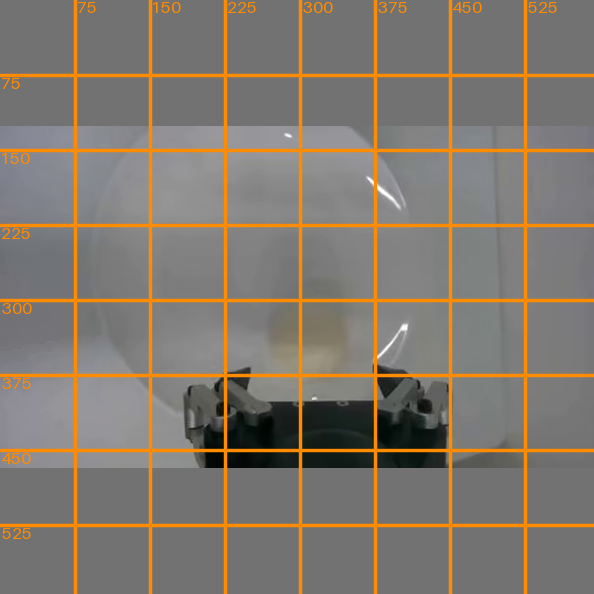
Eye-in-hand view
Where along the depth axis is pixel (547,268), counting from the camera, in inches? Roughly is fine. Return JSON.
{"estimate_in": 14}

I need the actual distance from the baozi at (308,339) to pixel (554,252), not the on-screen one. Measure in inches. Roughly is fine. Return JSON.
{"estimate_in": 12}

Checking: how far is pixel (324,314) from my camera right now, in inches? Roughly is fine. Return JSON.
{"estimate_in": 13}

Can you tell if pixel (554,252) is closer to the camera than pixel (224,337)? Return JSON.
{"estimate": false}

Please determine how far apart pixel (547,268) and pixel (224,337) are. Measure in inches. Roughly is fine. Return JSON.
{"estimate_in": 15}

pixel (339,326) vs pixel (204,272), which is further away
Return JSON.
{"estimate": "pixel (339,326)"}

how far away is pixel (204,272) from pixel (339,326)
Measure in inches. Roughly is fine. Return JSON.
{"estimate_in": 6}

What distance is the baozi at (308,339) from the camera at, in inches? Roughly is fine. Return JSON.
{"estimate_in": 12}

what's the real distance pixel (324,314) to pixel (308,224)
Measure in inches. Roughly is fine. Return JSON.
{"estimate_in": 4}

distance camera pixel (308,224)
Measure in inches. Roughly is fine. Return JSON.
{"estimate_in": 12}

